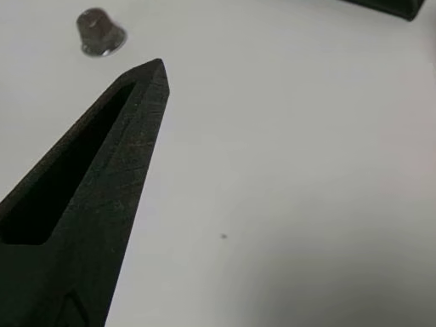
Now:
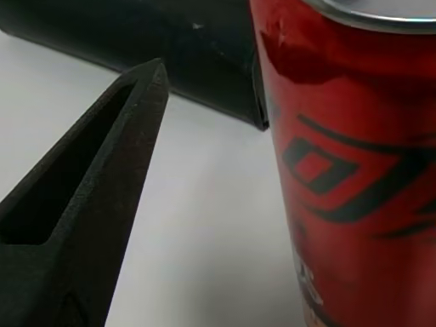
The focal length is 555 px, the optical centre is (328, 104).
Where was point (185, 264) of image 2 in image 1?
[370, 92]
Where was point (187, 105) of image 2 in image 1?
[351, 12]
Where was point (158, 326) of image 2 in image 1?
[362, 119]
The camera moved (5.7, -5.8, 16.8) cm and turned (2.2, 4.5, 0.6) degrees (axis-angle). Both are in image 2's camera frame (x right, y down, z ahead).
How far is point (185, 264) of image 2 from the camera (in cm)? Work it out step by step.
In image 1: (370, 92)
Lens distortion: small
With the camera's turn undone = (370, 92) rotated by (-2.2, -4.5, -0.6) degrees = (326, 113)
Parallax in y = 113 - 264 = -151 px
Pixels from centre = 113 - 104 = 9 px
Depth = (focal length * move down - pixels from centre * move ahead) / parallax = (555 * (-5.8) - 9 * 16.8) / (-151) = (-3219 - 151.2) / (-151) = -3370.2 / (-151) = 22.3 cm
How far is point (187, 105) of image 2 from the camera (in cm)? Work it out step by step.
In image 1: (351, 12)
Lens distortion: small
With the camera's turn undone = (351, 12) rotated by (-2.2, -4.5, -0.6) degrees = (307, 34)
Parallax in x = 307 - 187 = 120 px
Pixels from centre = 307 - 328 = -21 px
Depth = (focal length * move right - pixels from centre * move ahead) / parallax = (555 * 5.7 - (-21) * 16.8) / 120 = (3163.5 - (-352.8)) / 120 = 3516.3 / 120 = 29.3 cm
